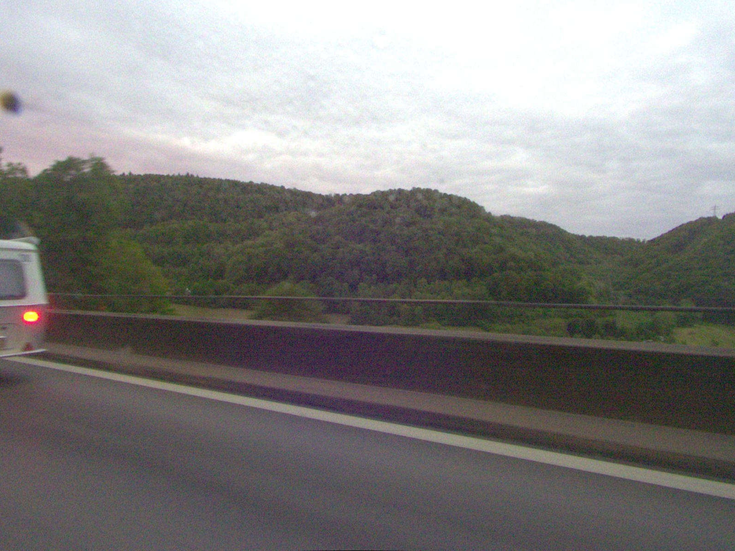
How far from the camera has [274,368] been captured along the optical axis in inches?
266

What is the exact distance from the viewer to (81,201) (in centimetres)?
4741

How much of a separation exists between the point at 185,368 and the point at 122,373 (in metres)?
1.29

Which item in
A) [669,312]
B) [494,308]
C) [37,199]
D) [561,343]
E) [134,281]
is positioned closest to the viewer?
[669,312]

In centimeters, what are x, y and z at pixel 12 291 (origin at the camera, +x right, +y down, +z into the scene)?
(-495, 21, 611)

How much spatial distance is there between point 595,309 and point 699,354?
0.95m

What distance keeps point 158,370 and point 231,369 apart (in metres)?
1.23

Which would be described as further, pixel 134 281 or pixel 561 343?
pixel 134 281

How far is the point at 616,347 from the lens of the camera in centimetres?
476

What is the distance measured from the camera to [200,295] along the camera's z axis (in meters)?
7.91

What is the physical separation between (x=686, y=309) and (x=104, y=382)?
7.62m

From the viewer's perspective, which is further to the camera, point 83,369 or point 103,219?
point 103,219

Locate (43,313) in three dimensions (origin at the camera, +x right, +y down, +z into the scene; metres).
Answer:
(-4.68, 0.53, 6.34)

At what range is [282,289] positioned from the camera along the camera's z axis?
70265 mm

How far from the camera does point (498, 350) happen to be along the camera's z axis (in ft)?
17.0

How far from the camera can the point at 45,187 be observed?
5456cm

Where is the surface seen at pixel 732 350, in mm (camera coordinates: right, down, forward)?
(3503, 693, 4447)

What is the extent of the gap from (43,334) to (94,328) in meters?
3.11

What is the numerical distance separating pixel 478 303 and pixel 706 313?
2.16 metres

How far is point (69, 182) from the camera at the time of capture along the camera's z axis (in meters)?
50.6

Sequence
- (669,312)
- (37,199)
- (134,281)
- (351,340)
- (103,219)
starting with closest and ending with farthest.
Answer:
(669,312) < (351,340) < (103,219) < (37,199) < (134,281)

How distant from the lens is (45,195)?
4925 centimetres
